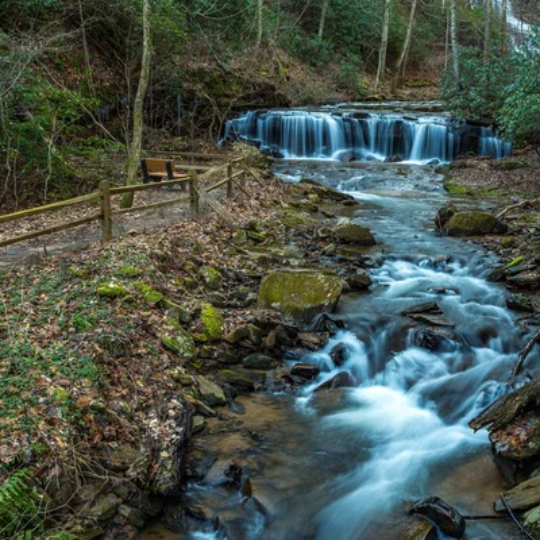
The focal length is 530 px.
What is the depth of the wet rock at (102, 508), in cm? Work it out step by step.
Endpoints: (115, 493), (95, 520)
True size ≈ 28.6 cm
Size in pixels = sqrt((115 - 95)^2 + (520 - 493)^2) = 34 px
Distance = focal length * true size / size in pixels = 530 * 28.6 / 34 = 445.8 cm
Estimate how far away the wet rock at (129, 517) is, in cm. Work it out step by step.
Endpoints: (118, 508), (144, 524)
True size ≈ 27.1 cm
Size in pixels = sqrt((144 - 118)^2 + (524 - 508)^2) = 31 px
Distance = focal length * true size / size in pixels = 530 * 27.1 / 31 = 463.3 cm
